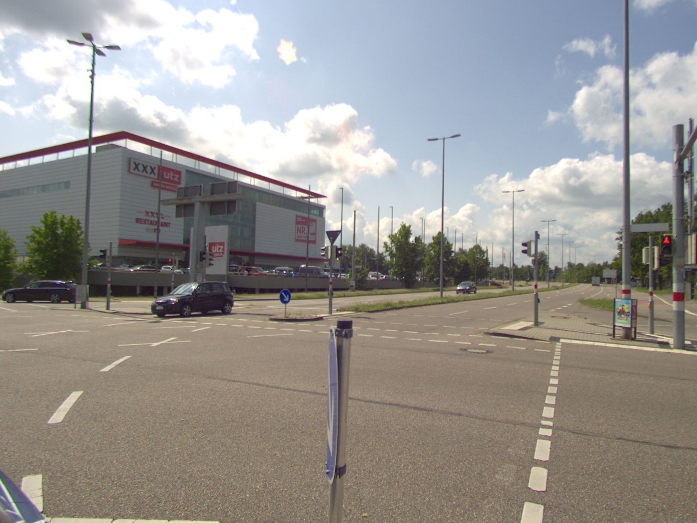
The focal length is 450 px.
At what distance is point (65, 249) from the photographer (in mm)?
42571

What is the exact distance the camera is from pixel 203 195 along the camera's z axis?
24502 millimetres

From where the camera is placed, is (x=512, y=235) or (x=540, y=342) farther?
(x=512, y=235)

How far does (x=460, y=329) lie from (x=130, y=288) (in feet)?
152

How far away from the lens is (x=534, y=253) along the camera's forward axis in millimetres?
16925

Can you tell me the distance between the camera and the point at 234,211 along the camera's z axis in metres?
24.0

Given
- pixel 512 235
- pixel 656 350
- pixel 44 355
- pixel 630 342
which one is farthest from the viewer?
pixel 512 235

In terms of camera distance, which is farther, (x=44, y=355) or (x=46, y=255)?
(x=46, y=255)

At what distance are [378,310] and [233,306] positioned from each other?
7212 millimetres

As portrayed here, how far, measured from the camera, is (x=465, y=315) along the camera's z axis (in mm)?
21357

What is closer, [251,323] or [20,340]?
[20,340]

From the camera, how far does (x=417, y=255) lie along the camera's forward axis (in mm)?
72570

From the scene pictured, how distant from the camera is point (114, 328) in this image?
14.0 meters

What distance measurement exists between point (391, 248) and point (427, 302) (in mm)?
43266

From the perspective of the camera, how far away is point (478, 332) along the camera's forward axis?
47.9 feet

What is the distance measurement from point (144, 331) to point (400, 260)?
199 ft

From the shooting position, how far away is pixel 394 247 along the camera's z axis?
236 ft

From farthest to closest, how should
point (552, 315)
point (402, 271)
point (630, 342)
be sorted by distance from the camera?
point (402, 271) > point (552, 315) > point (630, 342)

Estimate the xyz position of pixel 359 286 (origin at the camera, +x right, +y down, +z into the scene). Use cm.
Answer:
(156, 318, 5953)

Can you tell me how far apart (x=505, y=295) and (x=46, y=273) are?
147 feet

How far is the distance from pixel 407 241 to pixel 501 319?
5157 centimetres

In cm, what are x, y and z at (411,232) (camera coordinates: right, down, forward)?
(1002, -443, 7191)

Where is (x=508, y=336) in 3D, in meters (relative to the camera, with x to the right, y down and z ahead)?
(4.85, 2.20, 13.56)
